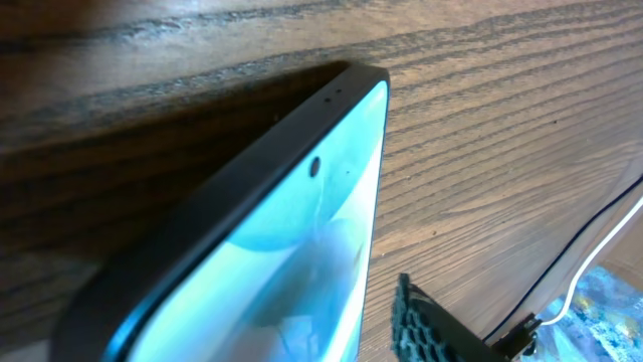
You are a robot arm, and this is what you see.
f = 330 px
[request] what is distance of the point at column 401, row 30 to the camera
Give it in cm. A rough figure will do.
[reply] I'd say 8 centimeters.
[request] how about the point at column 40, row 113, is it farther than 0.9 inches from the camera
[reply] yep
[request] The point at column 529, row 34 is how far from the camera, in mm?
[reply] The point at column 529, row 34 sits about 111 millimeters away.
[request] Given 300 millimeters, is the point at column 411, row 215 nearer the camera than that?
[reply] yep
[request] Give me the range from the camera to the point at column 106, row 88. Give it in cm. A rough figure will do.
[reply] 5 centimeters, roughly.
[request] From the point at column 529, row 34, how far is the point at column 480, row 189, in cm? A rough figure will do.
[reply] About 7 centimeters.
